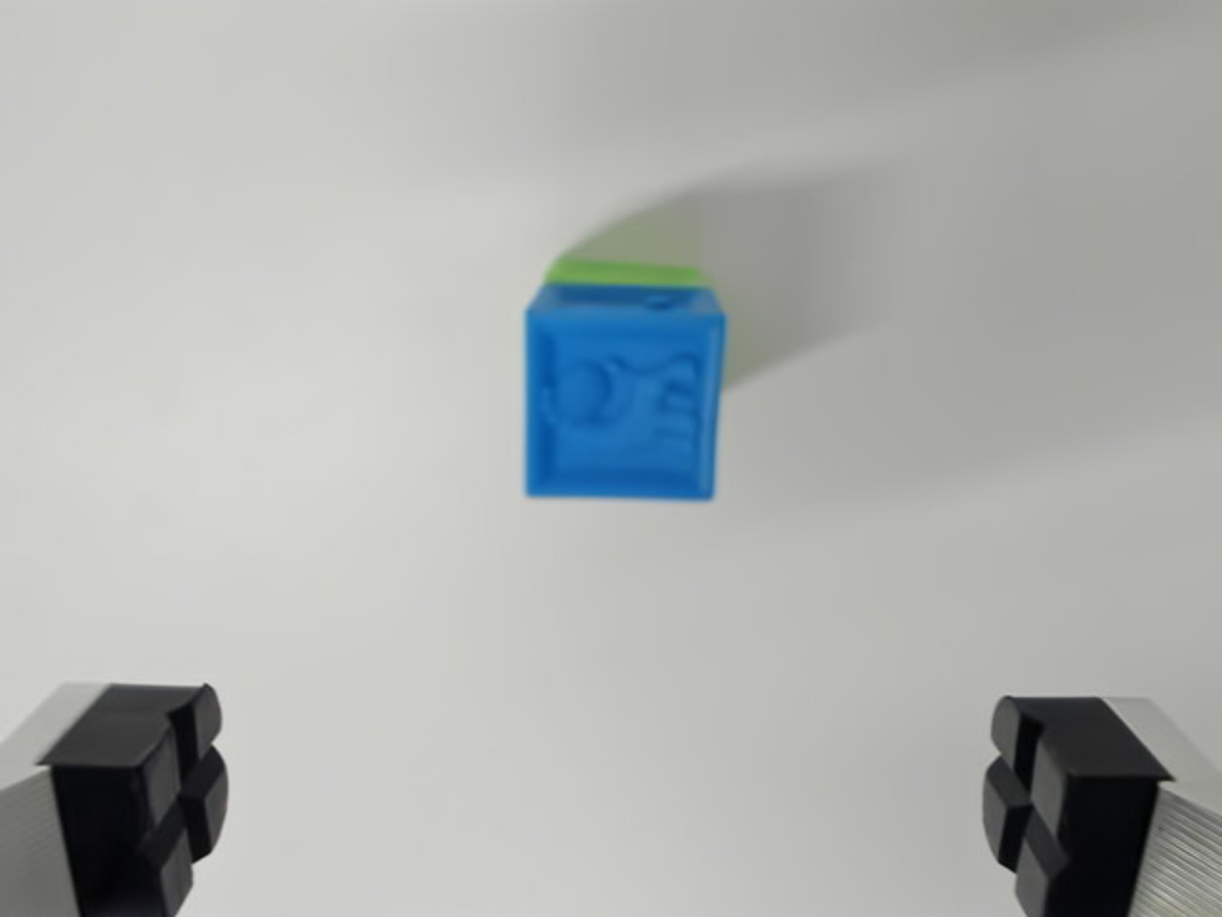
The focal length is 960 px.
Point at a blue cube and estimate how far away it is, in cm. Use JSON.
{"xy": [621, 354], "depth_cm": 26.4}
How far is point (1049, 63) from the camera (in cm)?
33.3
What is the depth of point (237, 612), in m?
0.395
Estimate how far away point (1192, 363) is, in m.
0.362
